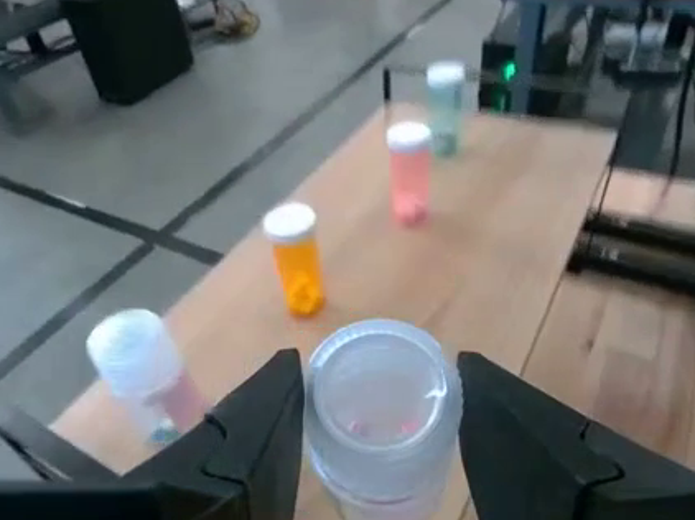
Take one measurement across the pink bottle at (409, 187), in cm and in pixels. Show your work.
Actual size ≈ 6.6 cm
Edges: (409, 122), (409, 224)
Apparent size = 224 − 122 = 102 px
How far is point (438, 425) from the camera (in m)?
0.105
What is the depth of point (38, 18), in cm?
297.6
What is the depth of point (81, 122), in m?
2.956
